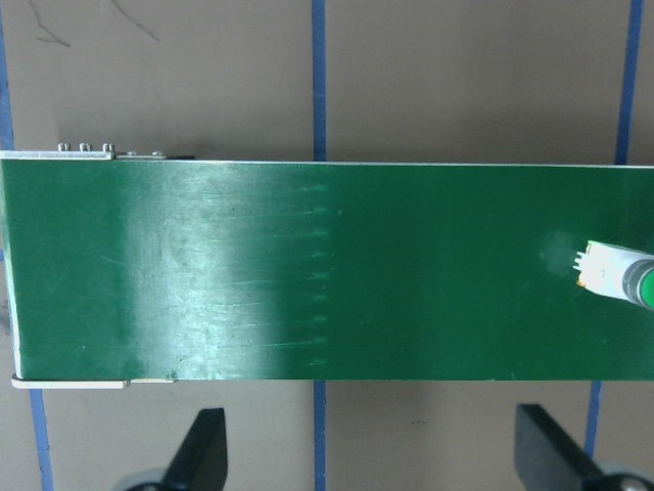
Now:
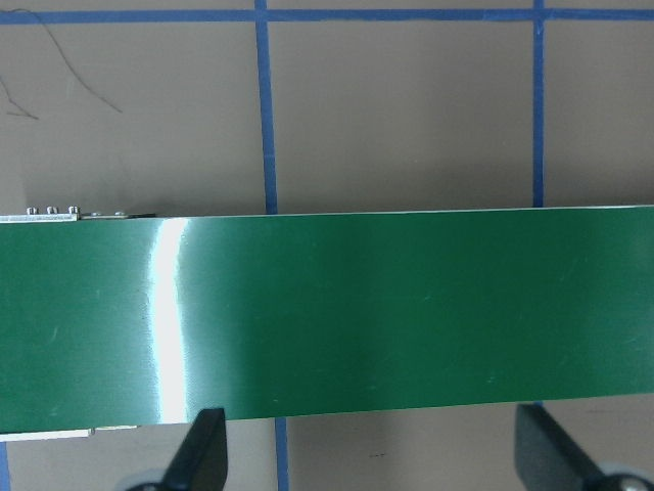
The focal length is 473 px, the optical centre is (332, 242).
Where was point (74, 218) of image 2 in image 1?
[108, 157]
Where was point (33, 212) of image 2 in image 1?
[64, 148]
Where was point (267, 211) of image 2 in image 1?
[314, 157]
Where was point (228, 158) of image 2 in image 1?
[274, 96]
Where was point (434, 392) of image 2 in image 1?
[492, 364]
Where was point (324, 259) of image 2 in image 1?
[379, 213]
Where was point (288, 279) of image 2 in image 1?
[339, 234]
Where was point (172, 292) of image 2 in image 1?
[212, 241]
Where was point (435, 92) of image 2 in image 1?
[513, 26]
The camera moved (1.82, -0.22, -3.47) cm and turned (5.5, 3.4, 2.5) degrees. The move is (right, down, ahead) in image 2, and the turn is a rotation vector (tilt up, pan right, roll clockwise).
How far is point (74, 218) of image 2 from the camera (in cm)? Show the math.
Match in image 1: (108, 157)
Lens distortion: small
Without the rotation = (108, 157) rotated by (-5.5, -3.4, -2.5) degrees = (73, 212)
Parallax in y = 212 - 218 = -6 px, too small to triangulate
Depth by eye ≈ 33.1 cm
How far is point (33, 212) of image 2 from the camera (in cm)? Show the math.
Match in image 1: (64, 148)
Lens distortion: small
Without the rotation = (64, 148) rotated by (-5.5, -3.4, -2.5) degrees = (27, 204)
Parallax in y = 204 - 212 = -8 px, too small to triangulate
Depth by eye ≈ 32.8 cm
